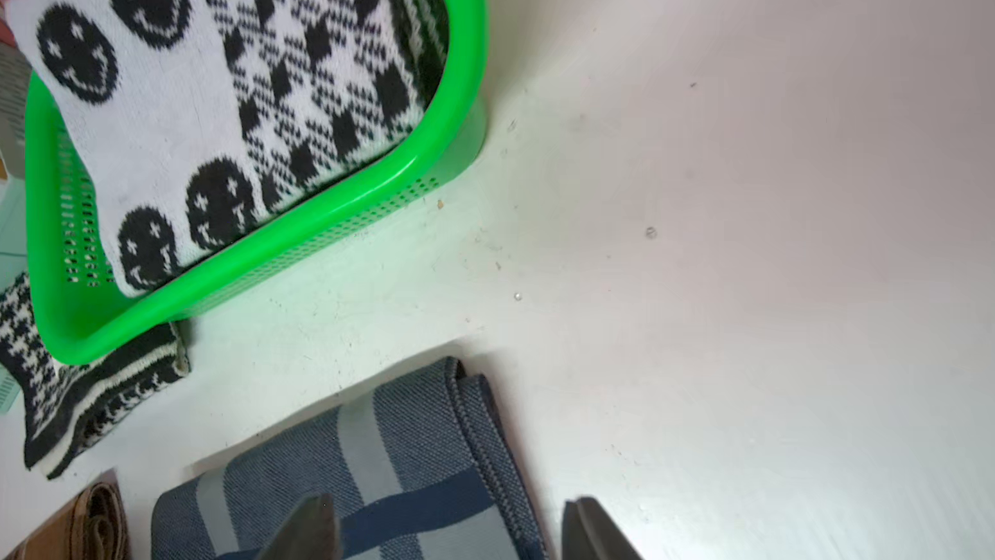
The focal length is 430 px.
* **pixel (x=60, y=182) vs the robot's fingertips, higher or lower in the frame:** Higher.
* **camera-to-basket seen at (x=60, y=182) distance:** 34.7 cm.
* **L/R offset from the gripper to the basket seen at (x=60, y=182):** 32.4 cm to the left.
